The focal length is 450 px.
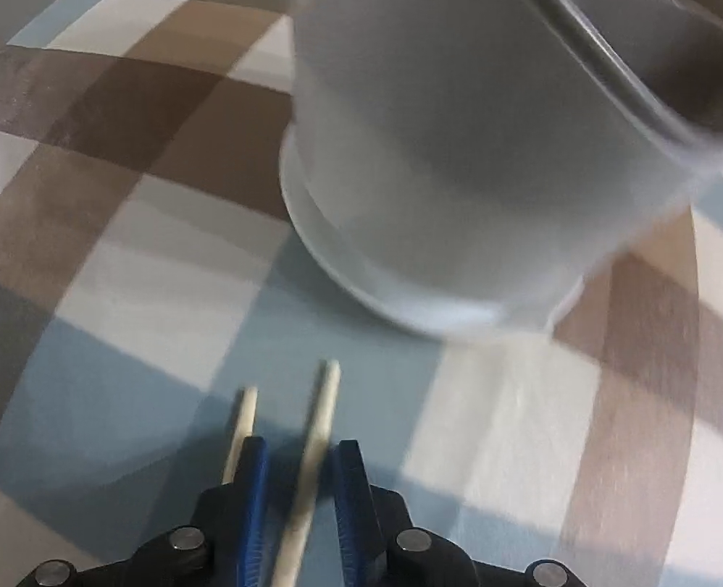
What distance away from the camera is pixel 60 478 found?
0.349 feet

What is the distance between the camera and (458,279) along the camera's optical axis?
0.356 feet

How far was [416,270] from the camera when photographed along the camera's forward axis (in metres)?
0.111

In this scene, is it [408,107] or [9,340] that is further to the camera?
[9,340]

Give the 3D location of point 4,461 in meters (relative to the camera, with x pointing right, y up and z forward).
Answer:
(-0.115, -0.053, 0.104)

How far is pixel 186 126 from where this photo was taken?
0.546ft

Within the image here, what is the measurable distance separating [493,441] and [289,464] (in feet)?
0.216

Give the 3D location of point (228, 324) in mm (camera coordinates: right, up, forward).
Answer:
(-42, -10, 136)

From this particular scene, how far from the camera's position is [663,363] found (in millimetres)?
161

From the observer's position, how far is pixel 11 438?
4.22 inches

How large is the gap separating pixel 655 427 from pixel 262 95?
21.6cm

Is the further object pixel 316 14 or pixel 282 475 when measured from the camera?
pixel 282 475

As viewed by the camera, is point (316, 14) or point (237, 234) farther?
point (237, 234)

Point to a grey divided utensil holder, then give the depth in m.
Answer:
[474, 125], 0.064 m

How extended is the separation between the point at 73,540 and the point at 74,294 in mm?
83

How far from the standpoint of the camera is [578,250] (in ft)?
0.287

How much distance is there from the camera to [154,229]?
0.476ft
